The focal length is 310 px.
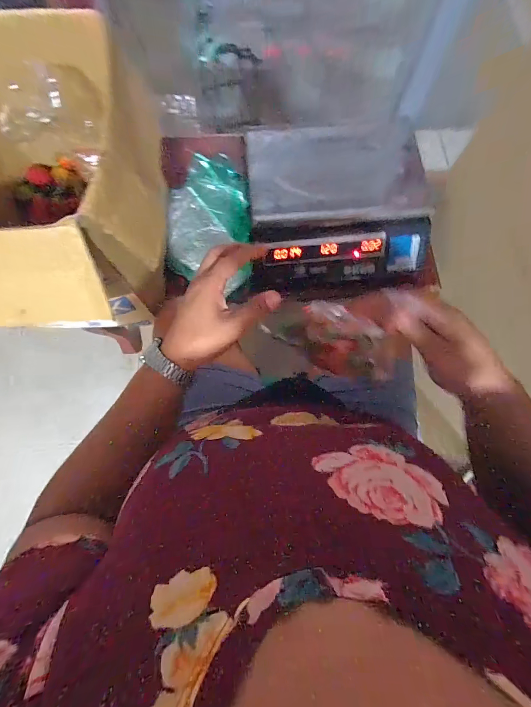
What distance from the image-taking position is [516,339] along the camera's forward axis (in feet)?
1.579

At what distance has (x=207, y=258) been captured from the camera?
0.323 metres

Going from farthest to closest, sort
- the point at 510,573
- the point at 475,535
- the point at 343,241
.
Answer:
the point at 343,241
the point at 475,535
the point at 510,573

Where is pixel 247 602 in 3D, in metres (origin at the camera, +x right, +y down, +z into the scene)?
(-0.008, 0.118, 0.149)

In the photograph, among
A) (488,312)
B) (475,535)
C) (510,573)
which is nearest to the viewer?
(510,573)

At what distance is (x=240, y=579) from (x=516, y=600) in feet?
0.453

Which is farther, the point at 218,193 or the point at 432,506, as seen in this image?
the point at 218,193

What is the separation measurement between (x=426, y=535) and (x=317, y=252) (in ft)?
1.700

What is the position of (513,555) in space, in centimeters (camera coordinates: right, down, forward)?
(14.4, 11.8, 18.3)

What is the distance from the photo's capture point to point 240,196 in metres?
0.643

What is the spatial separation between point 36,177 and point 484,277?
2.785ft

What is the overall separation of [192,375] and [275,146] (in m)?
0.540

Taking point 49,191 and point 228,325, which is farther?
point 49,191

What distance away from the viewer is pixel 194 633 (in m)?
0.139

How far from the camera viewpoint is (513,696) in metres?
0.125

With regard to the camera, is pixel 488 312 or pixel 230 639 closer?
pixel 230 639

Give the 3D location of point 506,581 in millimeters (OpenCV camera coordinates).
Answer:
(127, 120, 165)

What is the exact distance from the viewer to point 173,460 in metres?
0.237

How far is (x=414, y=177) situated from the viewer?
1.934 ft

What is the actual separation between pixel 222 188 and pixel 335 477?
621 mm

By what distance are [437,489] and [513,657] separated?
0.093m

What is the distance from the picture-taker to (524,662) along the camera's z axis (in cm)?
13.4

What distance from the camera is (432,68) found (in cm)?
63.2
